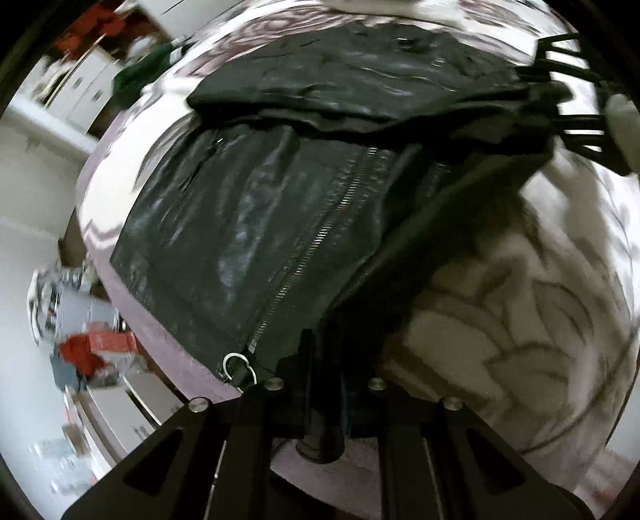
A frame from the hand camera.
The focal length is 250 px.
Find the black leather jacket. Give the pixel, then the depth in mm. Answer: 256,223, 228mm
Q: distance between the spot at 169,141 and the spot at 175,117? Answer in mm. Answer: About 67mm
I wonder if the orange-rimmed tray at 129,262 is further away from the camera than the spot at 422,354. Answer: Orange-rimmed tray not visible
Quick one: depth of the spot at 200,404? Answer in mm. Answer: About 62mm
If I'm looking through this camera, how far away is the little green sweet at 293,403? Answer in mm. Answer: Not visible
